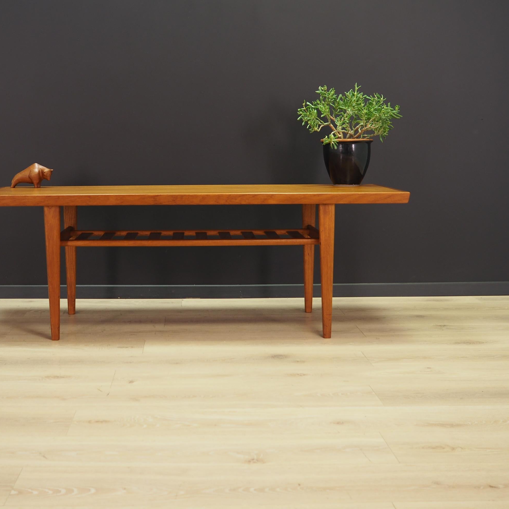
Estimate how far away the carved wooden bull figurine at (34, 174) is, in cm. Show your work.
Edge pixels: (12, 188), (45, 167)
Physical span ~ 19.5 cm
Span in pixels = sqrt((45 - 12)**2 + (188 - 167)**2) = 39 px
Focal length ~ 540 px
Depth = focal length * physical span / span in pixels = 540 * 19.5 / 39 = 270.0 cm
